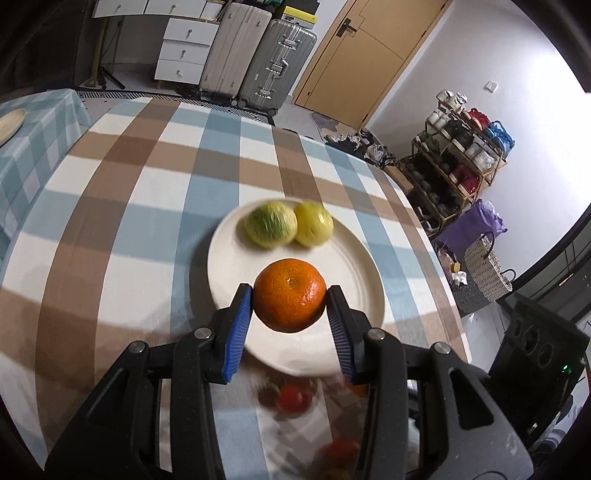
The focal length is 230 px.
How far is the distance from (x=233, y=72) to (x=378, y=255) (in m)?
1.69

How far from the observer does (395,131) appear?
7.261 ft

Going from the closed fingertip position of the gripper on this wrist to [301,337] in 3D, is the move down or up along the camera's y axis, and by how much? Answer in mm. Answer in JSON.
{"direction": "down", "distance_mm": 75}

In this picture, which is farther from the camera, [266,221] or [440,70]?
[440,70]

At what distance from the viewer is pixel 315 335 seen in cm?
22.6

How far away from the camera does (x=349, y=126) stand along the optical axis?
2534mm

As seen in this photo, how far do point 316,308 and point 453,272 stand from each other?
38.34 inches

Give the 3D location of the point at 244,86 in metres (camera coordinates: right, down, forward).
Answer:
(-0.352, -1.128, 1.488)

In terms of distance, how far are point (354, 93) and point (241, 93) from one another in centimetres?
136.1

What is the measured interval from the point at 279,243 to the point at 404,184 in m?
1.74

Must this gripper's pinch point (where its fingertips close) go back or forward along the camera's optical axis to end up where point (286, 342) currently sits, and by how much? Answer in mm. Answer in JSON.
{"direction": "forward", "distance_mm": 77}

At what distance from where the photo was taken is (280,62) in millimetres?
1365

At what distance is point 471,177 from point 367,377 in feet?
5.97

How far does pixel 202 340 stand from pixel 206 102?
1.85 m

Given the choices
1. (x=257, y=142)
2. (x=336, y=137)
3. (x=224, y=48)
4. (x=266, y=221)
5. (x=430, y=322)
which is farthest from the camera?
(x=336, y=137)

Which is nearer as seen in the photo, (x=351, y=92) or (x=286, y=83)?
(x=286, y=83)

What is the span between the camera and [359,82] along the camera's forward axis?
2.04 meters

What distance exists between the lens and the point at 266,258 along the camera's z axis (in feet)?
0.85

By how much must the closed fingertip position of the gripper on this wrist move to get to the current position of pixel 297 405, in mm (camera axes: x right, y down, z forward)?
(7, 111, 19)

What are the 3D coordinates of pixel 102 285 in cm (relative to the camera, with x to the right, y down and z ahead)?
(-17.7, 5.1, 15.7)

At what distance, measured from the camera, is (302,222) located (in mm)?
267

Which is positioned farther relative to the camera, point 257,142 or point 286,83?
point 286,83

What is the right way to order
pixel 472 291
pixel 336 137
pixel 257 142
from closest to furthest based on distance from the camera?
pixel 257 142 → pixel 472 291 → pixel 336 137

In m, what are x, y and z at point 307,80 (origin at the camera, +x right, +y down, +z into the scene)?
(0.182, -1.564, 1.982)

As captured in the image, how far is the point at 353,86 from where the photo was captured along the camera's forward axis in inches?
81.99

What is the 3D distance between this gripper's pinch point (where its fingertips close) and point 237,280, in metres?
0.11

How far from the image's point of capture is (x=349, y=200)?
43.0cm
